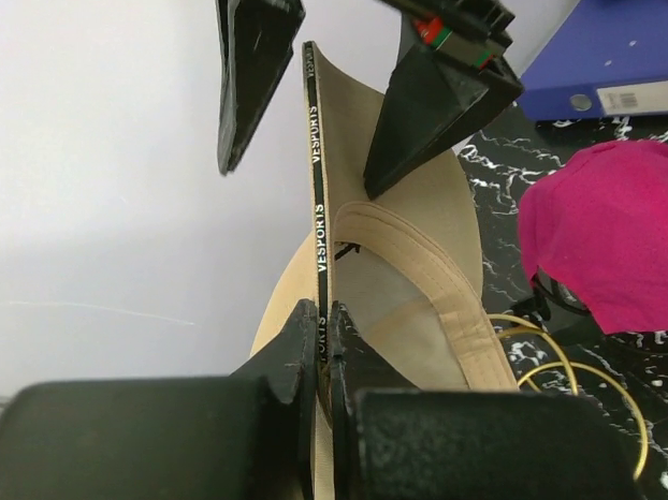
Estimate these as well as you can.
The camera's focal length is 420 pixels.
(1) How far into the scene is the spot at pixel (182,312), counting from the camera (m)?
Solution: Looks like 0.676 meters.
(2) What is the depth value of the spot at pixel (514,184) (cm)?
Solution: Maybe 63.7 centimeters.
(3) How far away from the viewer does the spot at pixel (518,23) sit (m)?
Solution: I'd estimate 0.666 meters.
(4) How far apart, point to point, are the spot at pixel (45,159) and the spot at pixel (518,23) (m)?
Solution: About 0.709 meters apart.
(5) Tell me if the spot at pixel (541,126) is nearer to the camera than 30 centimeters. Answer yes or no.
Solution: No.
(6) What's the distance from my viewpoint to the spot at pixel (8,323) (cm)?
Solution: Close to 56.8 centimeters.
